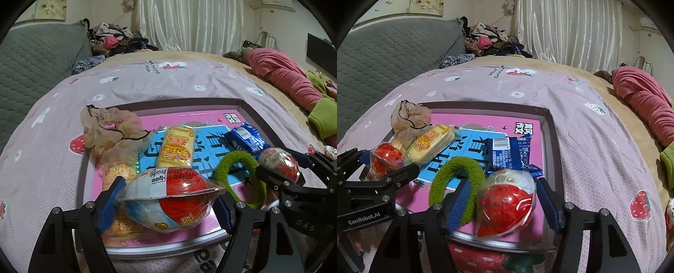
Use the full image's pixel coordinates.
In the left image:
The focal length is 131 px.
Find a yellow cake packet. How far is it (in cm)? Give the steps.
Location: (176, 147)
Endpoints: (162, 145), (194, 149)
Apparent size = sqrt((194 - 162)^2 + (149 - 145)^2) = 32 px
Actual size ≈ 3.9 cm
Depth = focal length * actual size / apparent size = 131 * 3.9 / 32 = 16.0 cm
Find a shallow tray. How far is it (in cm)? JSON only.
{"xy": [80, 189], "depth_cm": 11.7}
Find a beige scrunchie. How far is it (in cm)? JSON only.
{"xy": [109, 132], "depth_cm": 15.6}
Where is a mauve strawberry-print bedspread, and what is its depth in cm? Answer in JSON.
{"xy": [168, 84], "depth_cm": 33.7}
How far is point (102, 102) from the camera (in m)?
0.28
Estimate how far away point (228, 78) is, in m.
0.42
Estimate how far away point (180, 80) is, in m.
0.36
